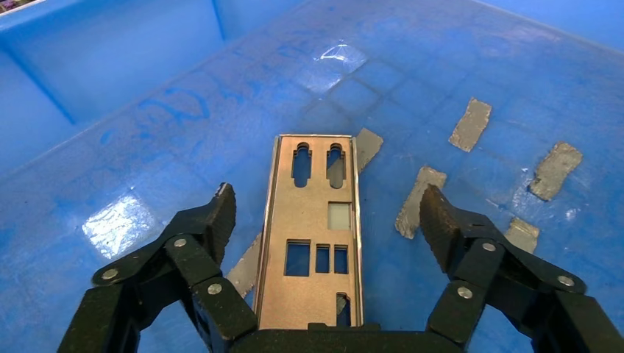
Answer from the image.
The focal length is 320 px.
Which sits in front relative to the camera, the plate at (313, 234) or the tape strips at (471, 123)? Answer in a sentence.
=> When the plate at (313, 234) and the tape strips at (471, 123) are compared by distance to the camera, the closer is the plate.
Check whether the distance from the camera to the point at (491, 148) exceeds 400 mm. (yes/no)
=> no
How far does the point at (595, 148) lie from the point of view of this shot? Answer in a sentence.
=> Relative to the camera, the point at (595, 148) sits at a depth of 187 mm.
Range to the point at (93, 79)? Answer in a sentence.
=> The distance from the camera to the point at (93, 79) is 203 mm.
